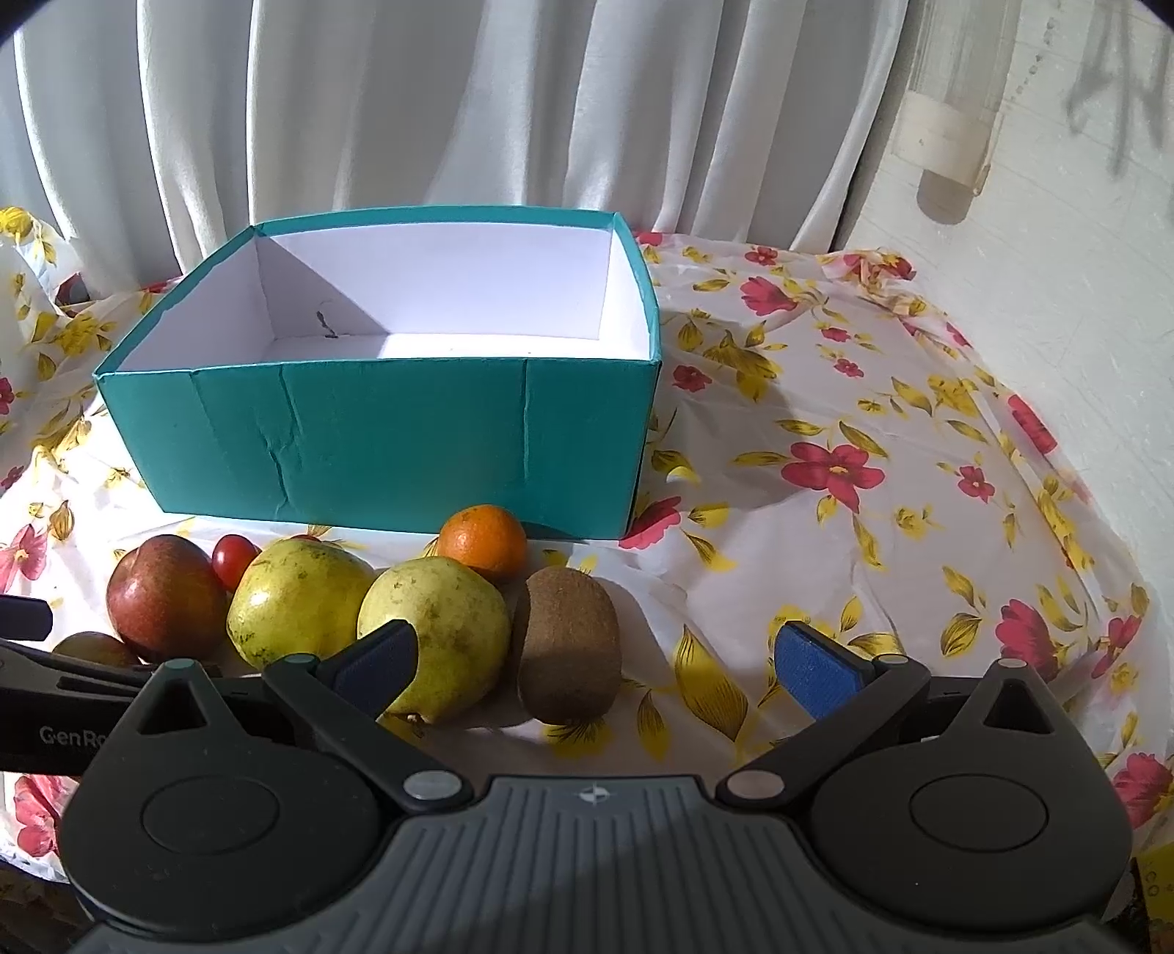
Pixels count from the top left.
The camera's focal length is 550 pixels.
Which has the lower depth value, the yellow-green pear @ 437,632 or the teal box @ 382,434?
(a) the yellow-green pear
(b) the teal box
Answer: a
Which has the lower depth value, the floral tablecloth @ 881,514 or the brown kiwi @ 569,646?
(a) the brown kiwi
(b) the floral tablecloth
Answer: a
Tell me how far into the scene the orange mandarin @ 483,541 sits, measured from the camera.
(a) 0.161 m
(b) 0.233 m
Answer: b
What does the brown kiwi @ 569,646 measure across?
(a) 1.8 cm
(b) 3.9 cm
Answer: b
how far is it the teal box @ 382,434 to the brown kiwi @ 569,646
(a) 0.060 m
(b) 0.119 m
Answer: b
